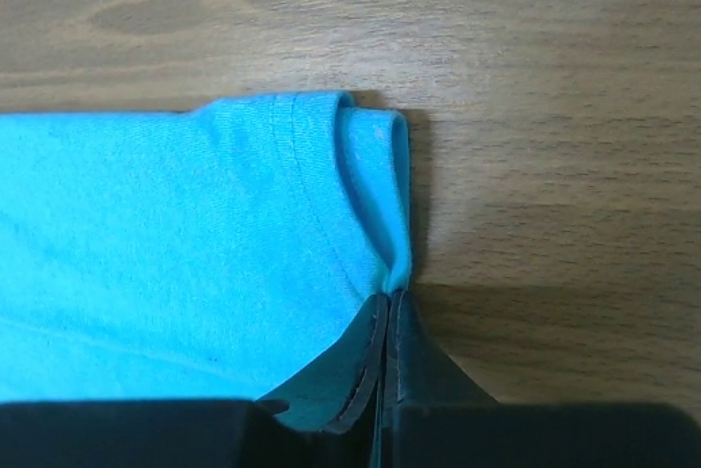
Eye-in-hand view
Along the approach axis, how far is the fabric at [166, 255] ahead of the jaws (inches)? Just the number.
1.1
Gripper needs to go left or right to reach the fabric?
left
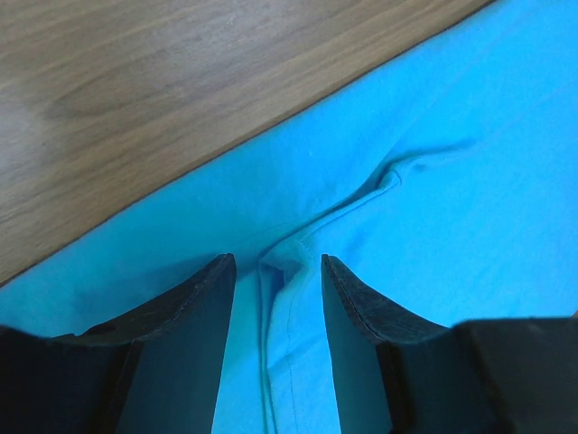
Along the approach axis, how far is the fabric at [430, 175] ahead of the jaws (inches)? Just the number.
2.8
Gripper needs to go left or right to reach the fabric?
right
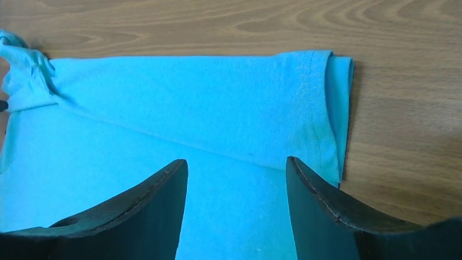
Along the approach axis, how far is the fabric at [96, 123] ahead of the jaws (inches)? Just the number.
6.6
Gripper needs to go left or right to reach the fabric?
left
